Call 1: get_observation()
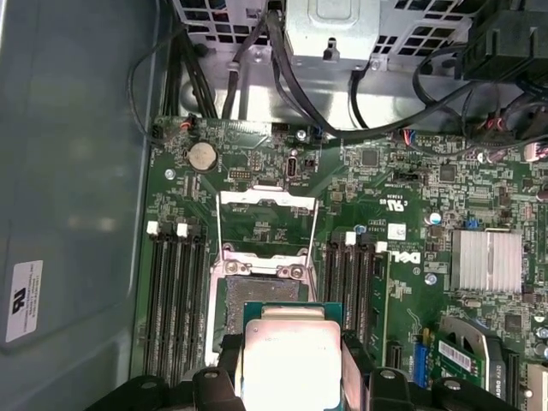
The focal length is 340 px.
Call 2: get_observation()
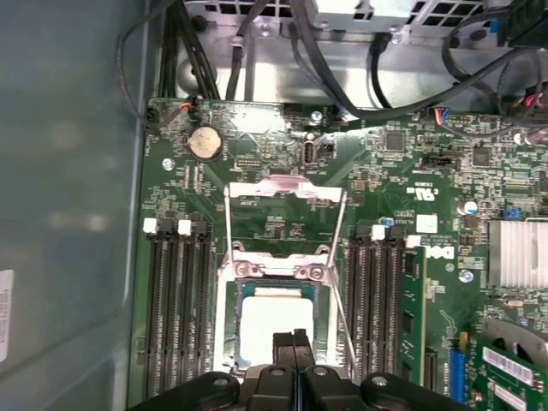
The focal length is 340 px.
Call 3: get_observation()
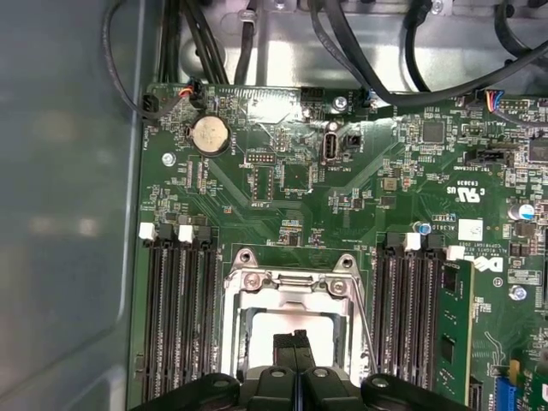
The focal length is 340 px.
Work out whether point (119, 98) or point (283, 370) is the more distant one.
point (119, 98)

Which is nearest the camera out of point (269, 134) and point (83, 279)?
point (83, 279)

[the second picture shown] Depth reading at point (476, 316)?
about 0.216 m

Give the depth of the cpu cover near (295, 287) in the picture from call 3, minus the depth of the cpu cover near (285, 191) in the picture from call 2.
-0.037 m

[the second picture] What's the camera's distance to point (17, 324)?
about 0.117 m

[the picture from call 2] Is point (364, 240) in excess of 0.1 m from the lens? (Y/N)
Y

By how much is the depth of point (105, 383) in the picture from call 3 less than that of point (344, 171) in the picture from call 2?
0.047 m

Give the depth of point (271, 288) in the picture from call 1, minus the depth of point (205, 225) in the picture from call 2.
0.042 m

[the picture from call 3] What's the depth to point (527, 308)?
about 0.182 m

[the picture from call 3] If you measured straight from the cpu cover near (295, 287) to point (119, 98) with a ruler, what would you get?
about 0.133 m

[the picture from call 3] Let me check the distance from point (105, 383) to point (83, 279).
about 0.065 m

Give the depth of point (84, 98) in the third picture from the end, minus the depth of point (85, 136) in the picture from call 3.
0.023 m

